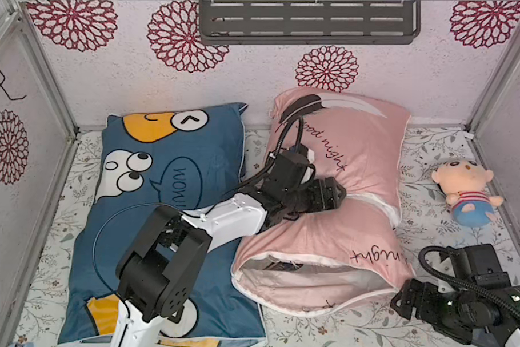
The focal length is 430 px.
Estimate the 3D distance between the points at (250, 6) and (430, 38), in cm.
46.7
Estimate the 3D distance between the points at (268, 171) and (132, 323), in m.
0.36
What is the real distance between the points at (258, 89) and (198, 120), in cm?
19.9
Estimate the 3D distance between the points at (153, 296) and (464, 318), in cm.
46.4
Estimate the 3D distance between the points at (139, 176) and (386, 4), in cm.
71.2
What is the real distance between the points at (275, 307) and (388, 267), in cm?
25.1
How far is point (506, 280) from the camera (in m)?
0.61
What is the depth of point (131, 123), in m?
1.14
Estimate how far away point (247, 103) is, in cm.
122.2
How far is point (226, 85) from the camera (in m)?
1.17
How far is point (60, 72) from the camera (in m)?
1.13
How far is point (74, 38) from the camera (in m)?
1.06
